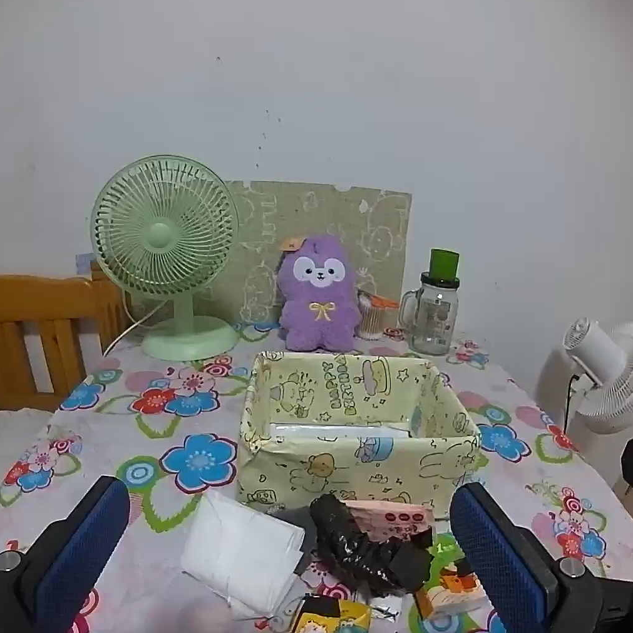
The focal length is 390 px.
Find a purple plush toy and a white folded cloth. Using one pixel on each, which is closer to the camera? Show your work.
Purple plush toy: at (319, 295), depth ≈ 63.9 cm
White folded cloth: at (244, 549), depth ≈ 24.4 cm
Comparison: 24.4 < 63.9
Closer: white folded cloth
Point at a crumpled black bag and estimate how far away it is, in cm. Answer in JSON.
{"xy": [366, 549], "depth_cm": 24.3}
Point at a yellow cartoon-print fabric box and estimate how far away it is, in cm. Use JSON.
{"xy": [350, 464], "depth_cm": 28.4}
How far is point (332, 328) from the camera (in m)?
0.64
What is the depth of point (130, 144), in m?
0.61
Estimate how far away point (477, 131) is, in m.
0.61
